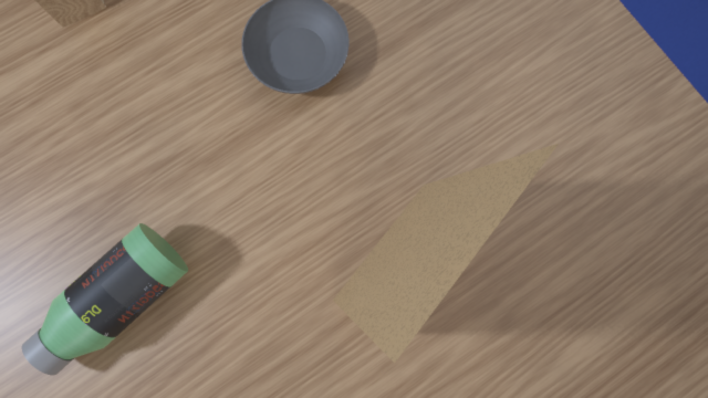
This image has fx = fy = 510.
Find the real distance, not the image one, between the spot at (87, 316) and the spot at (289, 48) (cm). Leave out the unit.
24.2
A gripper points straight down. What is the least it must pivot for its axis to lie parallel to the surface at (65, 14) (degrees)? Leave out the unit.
0
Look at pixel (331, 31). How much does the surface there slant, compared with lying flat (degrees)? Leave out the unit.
35
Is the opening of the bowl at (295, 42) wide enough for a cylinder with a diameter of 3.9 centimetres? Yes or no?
yes
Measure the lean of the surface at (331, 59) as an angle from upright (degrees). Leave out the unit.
60
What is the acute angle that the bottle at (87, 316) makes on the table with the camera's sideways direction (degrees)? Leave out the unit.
44
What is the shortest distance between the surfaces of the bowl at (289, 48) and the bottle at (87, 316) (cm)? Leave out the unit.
13.3
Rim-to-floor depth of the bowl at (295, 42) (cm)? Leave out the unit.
1.7
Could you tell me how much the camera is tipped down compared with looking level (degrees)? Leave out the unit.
79
